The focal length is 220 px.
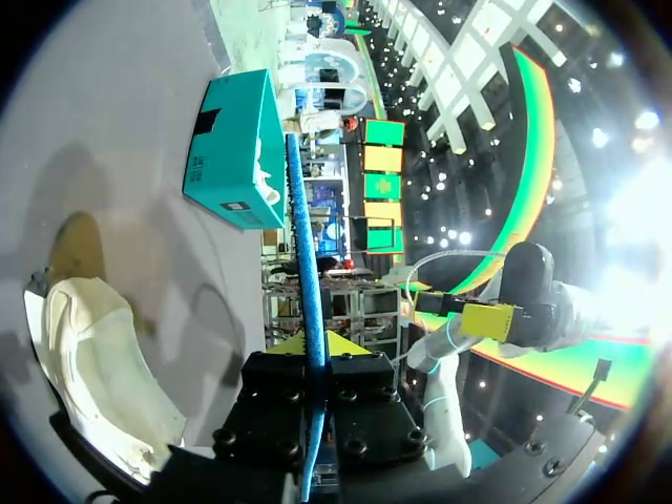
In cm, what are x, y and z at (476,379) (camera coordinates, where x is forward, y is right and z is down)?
(364.1, 344.8, 300.7)

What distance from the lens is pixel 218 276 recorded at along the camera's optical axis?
0.492 m

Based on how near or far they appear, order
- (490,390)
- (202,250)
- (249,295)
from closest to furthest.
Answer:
(202,250), (249,295), (490,390)

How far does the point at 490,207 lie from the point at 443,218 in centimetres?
164.9

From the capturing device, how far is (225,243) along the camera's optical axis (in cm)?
54.1

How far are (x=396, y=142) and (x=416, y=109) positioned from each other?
1.390m

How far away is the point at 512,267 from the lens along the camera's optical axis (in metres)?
0.187

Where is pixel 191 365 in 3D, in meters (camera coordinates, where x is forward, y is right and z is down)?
(0.308, -0.247, 0.211)

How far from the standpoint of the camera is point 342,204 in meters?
6.627

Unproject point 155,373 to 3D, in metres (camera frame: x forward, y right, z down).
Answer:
(0.207, -0.243, 0.174)

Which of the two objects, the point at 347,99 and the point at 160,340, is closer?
the point at 160,340

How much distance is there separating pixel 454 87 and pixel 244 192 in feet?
20.600

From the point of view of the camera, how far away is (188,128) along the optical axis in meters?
0.314

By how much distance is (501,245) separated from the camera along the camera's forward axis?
318.4cm

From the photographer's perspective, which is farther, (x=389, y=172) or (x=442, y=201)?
(x=389, y=172)

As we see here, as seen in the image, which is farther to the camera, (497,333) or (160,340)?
(160,340)

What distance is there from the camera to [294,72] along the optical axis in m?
4.065

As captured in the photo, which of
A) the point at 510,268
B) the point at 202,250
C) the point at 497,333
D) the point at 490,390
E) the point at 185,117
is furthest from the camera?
the point at 490,390

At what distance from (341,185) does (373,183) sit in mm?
1082

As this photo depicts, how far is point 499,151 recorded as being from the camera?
3334 millimetres

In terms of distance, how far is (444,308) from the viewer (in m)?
0.219

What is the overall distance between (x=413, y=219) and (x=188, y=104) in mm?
7113

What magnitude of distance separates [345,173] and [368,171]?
2.428 feet
